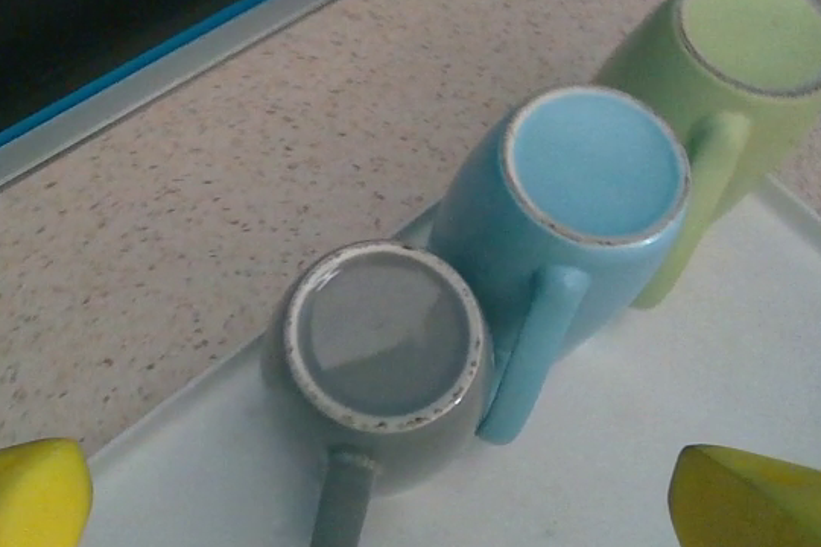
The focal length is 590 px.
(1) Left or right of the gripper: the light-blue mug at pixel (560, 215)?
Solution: Right
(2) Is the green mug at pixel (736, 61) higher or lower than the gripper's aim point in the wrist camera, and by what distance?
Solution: Up 4.3cm
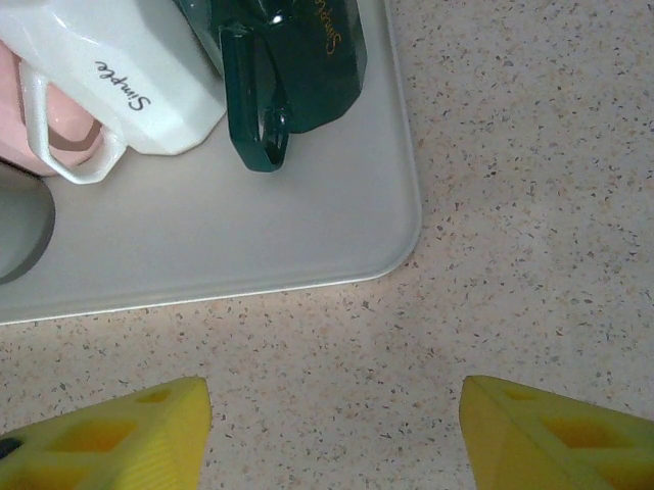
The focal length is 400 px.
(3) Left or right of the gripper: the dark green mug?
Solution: Left
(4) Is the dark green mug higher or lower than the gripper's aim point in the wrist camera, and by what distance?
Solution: Up 7.0cm
